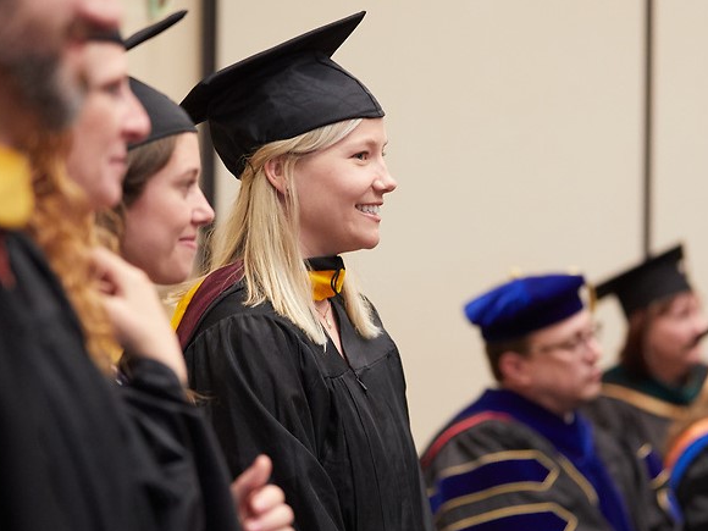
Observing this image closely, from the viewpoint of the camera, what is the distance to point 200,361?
556 cm

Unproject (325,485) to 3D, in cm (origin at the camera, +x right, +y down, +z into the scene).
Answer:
(-5, 41, 546)

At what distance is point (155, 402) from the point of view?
3.28 metres

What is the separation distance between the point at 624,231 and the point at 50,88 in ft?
35.5

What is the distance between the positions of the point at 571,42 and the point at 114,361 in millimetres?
9579

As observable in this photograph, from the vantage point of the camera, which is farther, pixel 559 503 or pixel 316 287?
pixel 559 503

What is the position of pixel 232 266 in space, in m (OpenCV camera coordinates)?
(-0.24, 0.00, 5.89)

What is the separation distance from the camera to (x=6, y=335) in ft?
8.72

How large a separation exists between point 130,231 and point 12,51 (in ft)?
6.98

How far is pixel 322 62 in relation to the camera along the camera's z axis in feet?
20.5

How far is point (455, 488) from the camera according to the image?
8853 mm

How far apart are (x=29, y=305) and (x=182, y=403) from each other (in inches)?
21.2

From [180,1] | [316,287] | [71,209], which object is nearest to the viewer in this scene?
[71,209]

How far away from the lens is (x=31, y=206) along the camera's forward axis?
2896 mm

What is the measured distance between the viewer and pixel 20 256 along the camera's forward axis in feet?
9.40

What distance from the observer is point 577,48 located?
13.3 meters

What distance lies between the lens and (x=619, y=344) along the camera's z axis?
1352 centimetres

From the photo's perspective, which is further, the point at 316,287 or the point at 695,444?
the point at 695,444

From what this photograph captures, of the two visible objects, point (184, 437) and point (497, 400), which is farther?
point (497, 400)

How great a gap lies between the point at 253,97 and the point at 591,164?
24.2ft

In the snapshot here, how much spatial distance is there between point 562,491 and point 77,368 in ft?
20.2

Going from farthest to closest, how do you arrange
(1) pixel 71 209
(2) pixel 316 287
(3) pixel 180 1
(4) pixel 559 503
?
(3) pixel 180 1 → (4) pixel 559 503 → (2) pixel 316 287 → (1) pixel 71 209

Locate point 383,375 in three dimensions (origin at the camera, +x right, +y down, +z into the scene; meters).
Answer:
(0.06, 0.22, 6.00)
